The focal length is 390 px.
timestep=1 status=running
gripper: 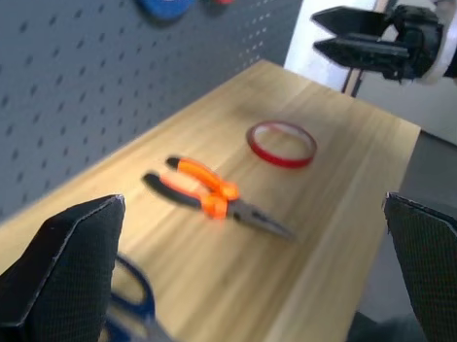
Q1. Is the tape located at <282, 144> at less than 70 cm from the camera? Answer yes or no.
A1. yes

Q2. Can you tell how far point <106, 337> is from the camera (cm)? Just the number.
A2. 27.2

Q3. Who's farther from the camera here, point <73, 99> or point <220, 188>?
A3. point <220, 188>

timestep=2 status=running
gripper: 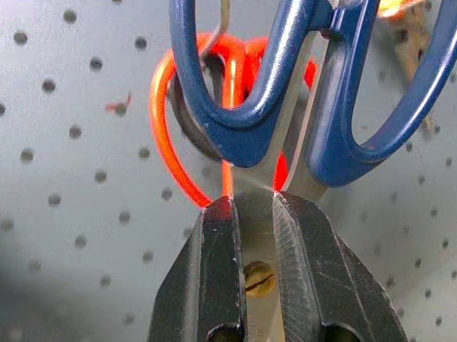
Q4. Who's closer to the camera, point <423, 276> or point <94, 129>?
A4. point <94, 129>

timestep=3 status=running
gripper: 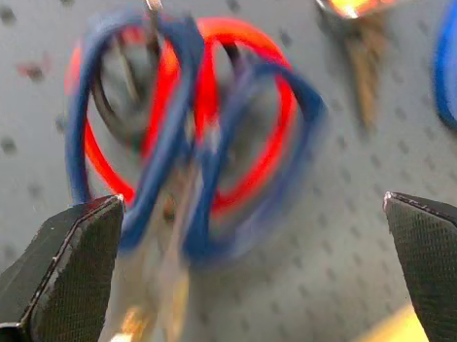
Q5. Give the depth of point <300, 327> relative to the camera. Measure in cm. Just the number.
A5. 28.5

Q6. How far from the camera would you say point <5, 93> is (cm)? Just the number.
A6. 15.9

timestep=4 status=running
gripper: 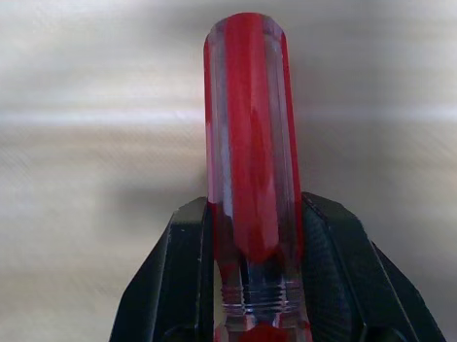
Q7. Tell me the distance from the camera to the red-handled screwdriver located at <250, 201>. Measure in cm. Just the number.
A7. 8.6

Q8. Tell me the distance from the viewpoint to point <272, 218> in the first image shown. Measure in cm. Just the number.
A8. 40.3

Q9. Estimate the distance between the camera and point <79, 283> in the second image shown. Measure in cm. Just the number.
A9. 19.2

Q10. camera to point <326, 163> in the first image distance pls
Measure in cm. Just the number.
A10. 49.7

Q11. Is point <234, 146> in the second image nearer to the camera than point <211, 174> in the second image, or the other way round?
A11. point <234, 146> in the second image

